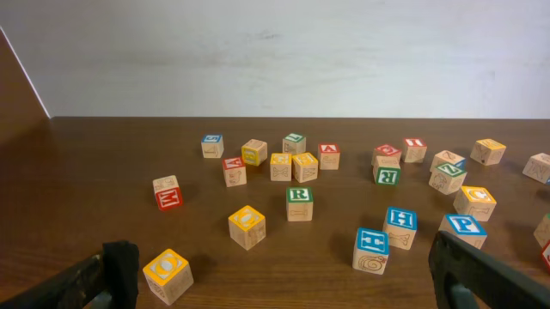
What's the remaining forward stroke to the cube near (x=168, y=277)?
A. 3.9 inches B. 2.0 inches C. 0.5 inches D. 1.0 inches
A
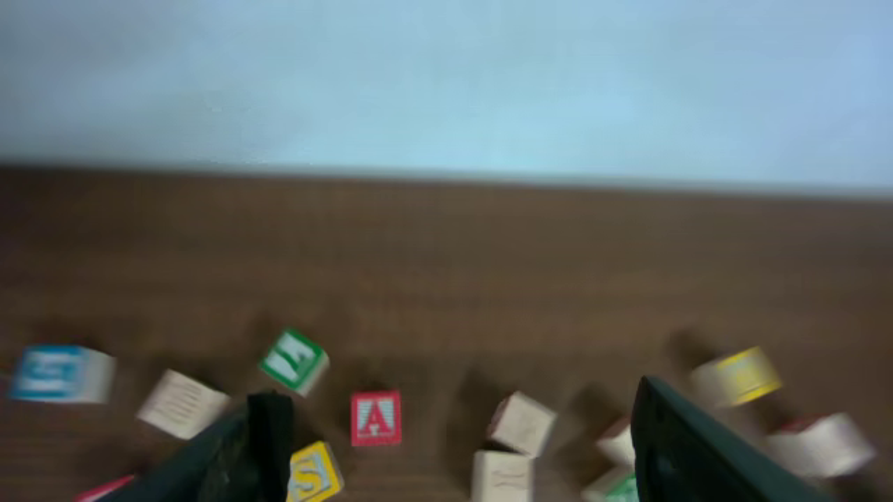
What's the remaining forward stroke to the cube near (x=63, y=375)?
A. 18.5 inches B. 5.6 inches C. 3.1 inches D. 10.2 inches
B
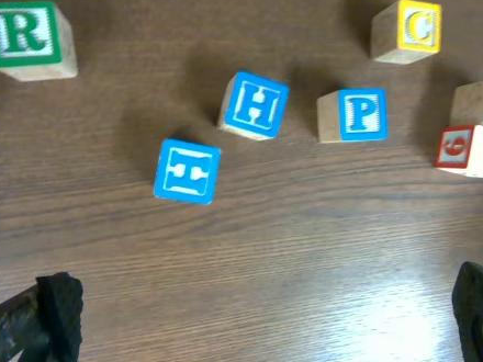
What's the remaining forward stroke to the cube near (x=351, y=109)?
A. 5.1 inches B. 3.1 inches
A
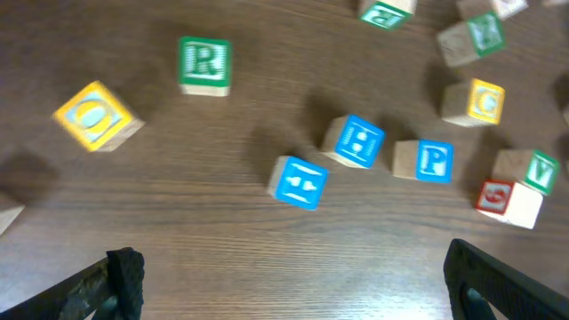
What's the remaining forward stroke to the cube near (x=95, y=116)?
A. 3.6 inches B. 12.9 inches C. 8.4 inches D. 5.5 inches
A
